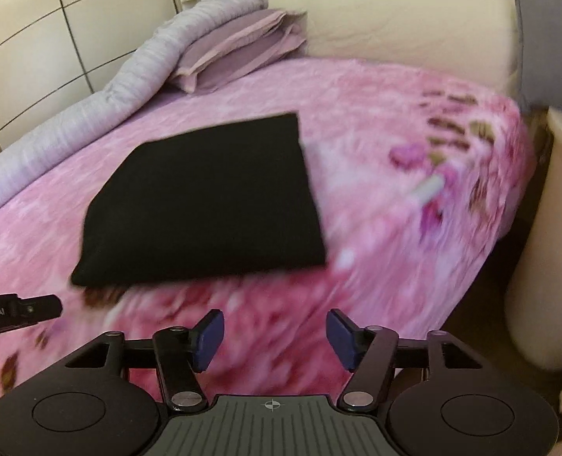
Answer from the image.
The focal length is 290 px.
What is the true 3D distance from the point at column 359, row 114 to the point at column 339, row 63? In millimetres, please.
430 millimetres
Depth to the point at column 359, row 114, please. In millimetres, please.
429 millimetres
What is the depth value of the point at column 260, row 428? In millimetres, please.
47 millimetres
